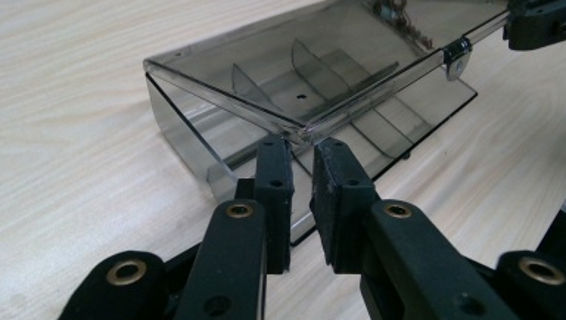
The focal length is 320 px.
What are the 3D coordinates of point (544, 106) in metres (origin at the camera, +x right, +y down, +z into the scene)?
(0.253, -0.051, 0.312)

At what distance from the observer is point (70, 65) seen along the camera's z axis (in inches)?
8.73

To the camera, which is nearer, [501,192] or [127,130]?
[127,130]

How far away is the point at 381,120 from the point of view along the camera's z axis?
0.818 feet

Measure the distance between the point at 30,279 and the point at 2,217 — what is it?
0.038 metres

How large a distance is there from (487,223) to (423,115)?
0.093 m

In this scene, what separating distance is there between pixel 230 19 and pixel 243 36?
3.85 inches

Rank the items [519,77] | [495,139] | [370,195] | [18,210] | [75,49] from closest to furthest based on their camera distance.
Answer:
[370,195] → [18,210] → [75,49] → [495,139] → [519,77]

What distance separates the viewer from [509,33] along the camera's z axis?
19.4cm

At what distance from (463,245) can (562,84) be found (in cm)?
26.3

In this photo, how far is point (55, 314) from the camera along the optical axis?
140mm

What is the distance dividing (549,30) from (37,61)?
32.5 cm

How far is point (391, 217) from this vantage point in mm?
68

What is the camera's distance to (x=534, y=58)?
1.184 ft

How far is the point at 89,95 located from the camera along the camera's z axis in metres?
0.211

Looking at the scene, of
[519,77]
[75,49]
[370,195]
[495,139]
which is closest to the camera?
[370,195]

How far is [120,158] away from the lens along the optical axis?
190 mm

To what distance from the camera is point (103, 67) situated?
0.745 ft

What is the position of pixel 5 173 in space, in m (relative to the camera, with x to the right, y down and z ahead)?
(-0.152, 0.007, 0.170)

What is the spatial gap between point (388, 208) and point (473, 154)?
224 mm

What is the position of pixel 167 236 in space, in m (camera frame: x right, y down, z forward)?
(-0.062, 0.041, 0.169)

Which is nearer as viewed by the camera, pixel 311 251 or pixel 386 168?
pixel 311 251

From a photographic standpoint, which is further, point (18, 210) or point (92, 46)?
point (92, 46)
